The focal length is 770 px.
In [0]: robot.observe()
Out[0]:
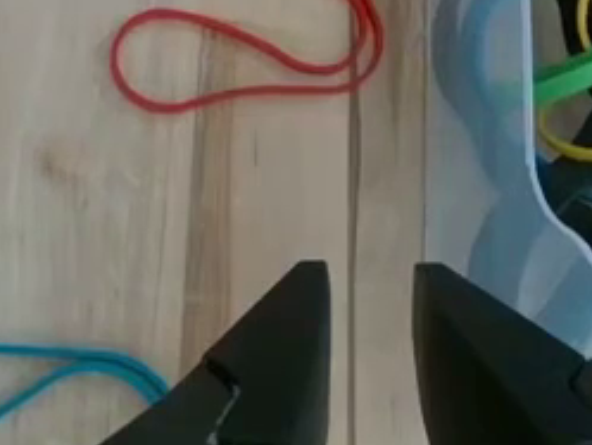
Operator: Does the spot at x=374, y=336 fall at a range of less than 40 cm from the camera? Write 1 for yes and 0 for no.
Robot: 1
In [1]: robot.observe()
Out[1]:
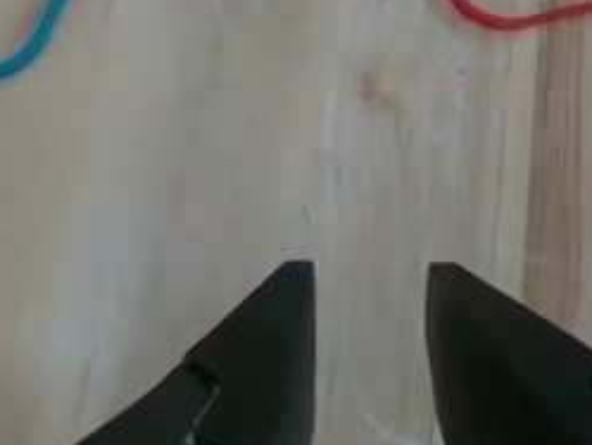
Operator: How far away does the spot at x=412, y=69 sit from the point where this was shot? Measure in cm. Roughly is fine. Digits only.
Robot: 16
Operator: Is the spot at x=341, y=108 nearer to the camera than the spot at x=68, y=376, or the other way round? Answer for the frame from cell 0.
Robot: spot at x=68, y=376
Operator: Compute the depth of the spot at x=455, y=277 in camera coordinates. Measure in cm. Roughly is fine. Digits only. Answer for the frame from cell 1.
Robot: 10
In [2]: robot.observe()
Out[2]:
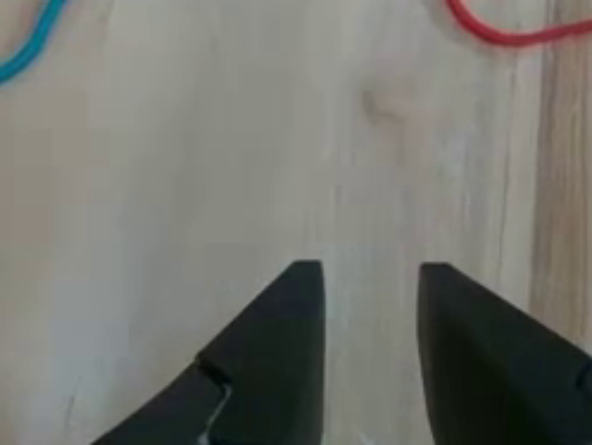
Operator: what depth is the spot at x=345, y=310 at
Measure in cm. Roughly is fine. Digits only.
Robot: 14
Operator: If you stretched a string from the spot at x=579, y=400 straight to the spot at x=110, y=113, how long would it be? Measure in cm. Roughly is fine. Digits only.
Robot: 10
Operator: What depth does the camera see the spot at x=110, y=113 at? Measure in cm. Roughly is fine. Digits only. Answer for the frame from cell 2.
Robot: 14
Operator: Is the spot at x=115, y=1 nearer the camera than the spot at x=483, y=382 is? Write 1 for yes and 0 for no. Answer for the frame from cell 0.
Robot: 0
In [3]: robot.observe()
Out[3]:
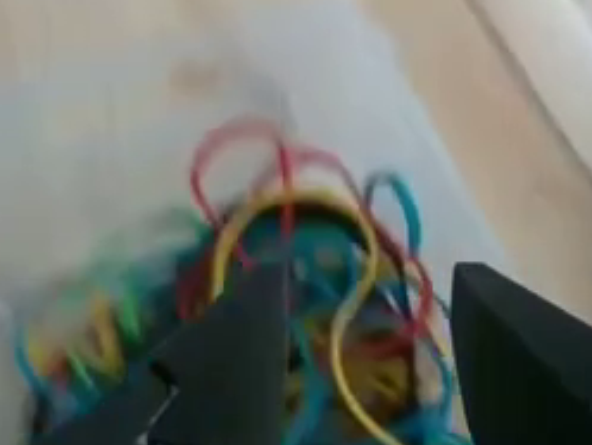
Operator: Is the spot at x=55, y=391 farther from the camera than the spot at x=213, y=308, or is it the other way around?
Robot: spot at x=55, y=391
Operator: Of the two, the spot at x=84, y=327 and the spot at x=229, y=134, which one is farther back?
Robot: spot at x=229, y=134
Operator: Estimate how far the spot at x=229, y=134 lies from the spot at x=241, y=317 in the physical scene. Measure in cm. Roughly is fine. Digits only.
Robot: 21
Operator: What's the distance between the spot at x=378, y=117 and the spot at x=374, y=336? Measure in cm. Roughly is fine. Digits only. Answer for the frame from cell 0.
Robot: 6
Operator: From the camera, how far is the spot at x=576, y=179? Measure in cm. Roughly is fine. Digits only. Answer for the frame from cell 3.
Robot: 29
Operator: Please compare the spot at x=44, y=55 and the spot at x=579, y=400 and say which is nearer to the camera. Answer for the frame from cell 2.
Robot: spot at x=579, y=400
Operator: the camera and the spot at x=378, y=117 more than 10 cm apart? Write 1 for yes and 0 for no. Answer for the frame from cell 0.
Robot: 1
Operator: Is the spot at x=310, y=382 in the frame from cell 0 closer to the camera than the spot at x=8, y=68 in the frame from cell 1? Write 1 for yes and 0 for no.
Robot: 1
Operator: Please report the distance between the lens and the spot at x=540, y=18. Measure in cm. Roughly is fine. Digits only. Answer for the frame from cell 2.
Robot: 16
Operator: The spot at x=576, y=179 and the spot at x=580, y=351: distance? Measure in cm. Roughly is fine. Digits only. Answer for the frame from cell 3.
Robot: 22
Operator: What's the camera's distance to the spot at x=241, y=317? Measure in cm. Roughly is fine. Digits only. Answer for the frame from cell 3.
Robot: 8
